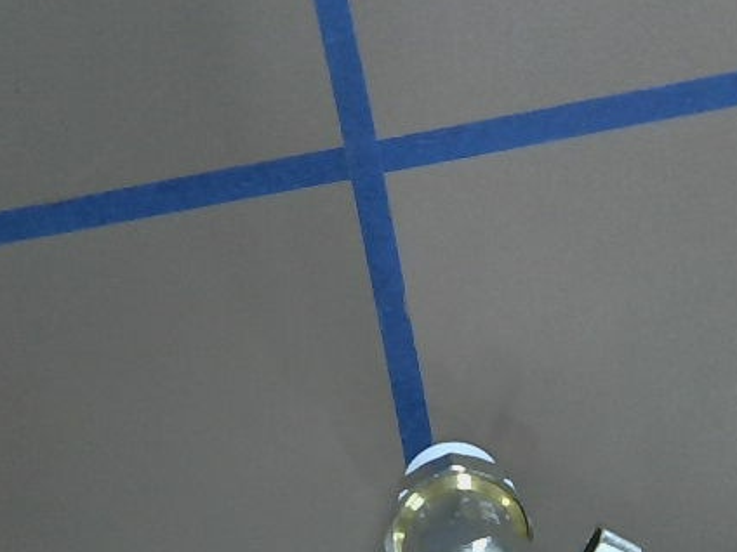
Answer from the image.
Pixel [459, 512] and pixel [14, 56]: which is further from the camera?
Pixel [14, 56].
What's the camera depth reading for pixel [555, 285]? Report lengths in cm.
24.3 cm.
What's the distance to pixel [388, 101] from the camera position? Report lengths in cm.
24.2 cm.
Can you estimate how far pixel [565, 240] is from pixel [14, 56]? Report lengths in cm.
17.5 cm.
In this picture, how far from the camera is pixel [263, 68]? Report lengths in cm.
24.5 cm.
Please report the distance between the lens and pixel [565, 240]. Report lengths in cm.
24.1 cm.
